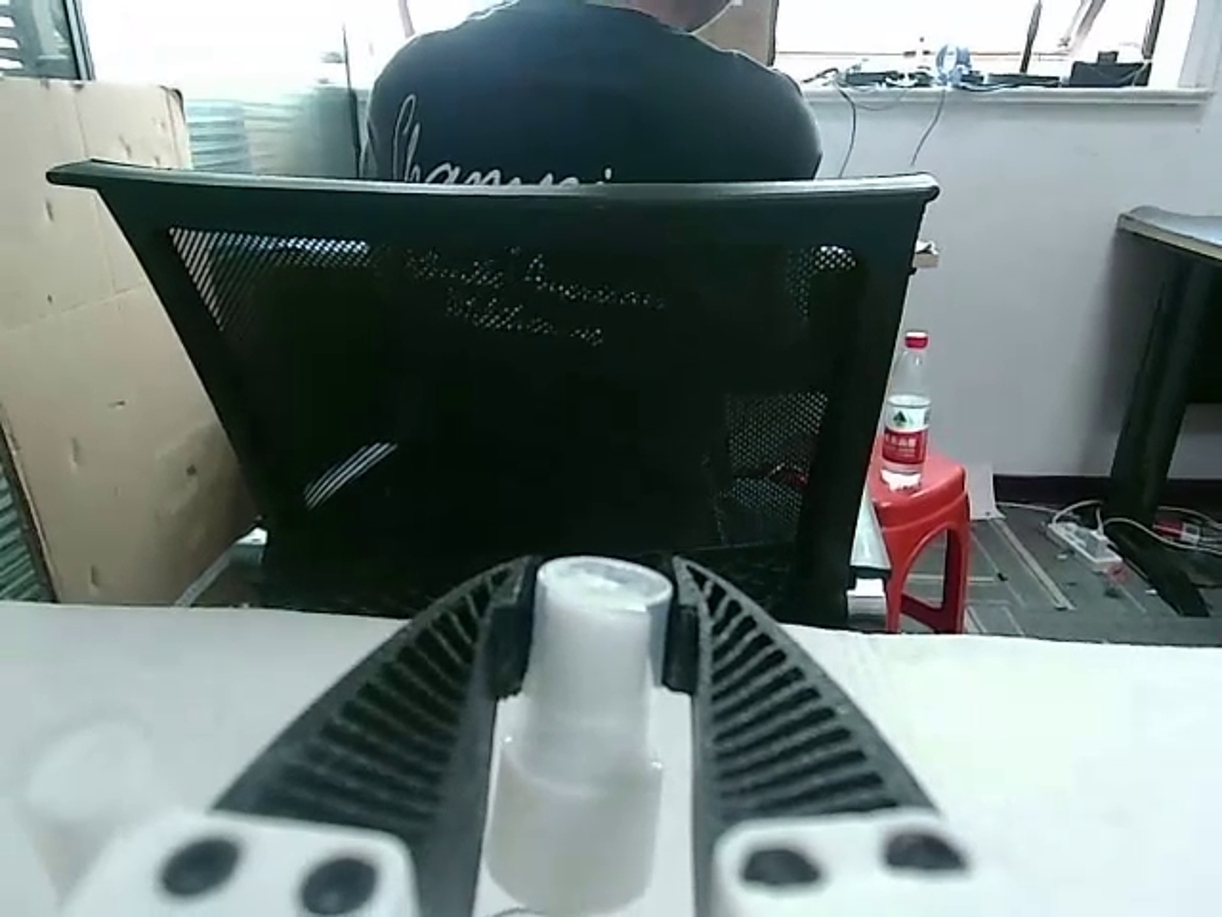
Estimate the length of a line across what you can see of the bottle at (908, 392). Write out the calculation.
Actual size: about 20.3 cm
Opposite edges: (902, 488), (912, 330)
Size in the image = sqrt((912 - 902)^2 + (488 - 330)^2) = 158 px
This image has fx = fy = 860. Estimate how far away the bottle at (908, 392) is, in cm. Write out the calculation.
Distance = focal length * actual size / size in the image = 860 * 20.3 / 158 = 110.5 cm
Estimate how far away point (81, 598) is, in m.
0.931
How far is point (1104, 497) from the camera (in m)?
1.770
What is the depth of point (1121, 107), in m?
1.524
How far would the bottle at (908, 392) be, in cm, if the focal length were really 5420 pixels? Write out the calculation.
Distance = focal length * actual size / size in the image = 5420 * 20.3 / 158 = 696.4 cm
